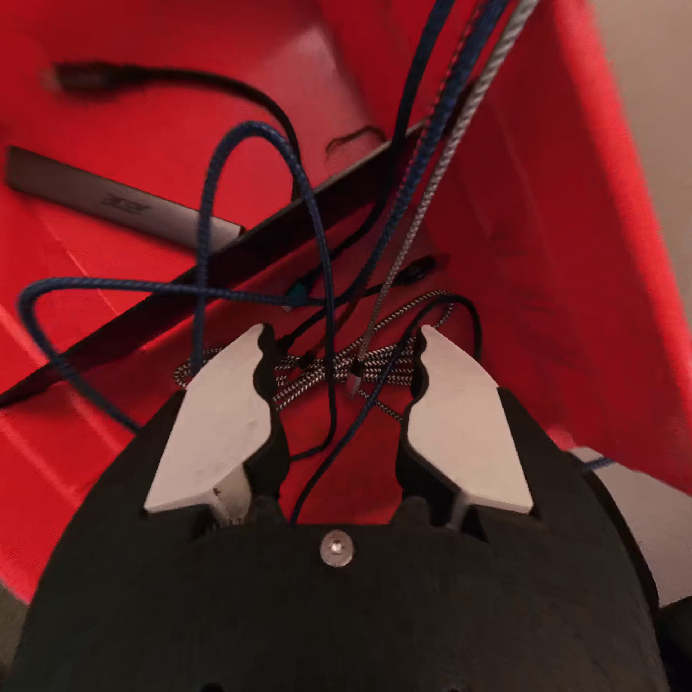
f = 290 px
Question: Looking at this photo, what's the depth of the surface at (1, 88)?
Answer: about 5.4 in

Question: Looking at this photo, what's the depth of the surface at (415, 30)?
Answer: about 3.7 in

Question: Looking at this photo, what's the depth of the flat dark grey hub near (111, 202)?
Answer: about 6.0 in

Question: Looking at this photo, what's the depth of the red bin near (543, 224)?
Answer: about 3.5 in

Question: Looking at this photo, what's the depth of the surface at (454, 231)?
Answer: about 5.4 in

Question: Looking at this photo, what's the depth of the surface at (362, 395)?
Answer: about 6.6 in

